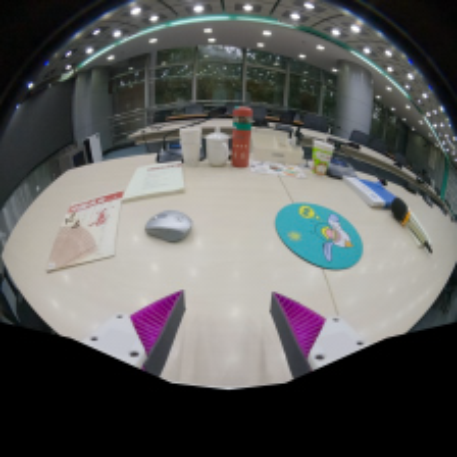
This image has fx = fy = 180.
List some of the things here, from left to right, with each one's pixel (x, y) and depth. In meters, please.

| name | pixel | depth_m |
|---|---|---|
| beige booklet | [156, 178] | 0.518 |
| silver computer mouse | [170, 225] | 0.311 |
| white lidded mug | [190, 137] | 0.543 |
| white lidded mug | [217, 143] | 0.559 |
| red bottle | [241, 117] | 0.513 |
| beige tissue box | [266, 143] | 0.700 |
| round teal mouse pad | [319, 235] | 0.345 |
| green and white cup | [321, 151] | 0.550 |

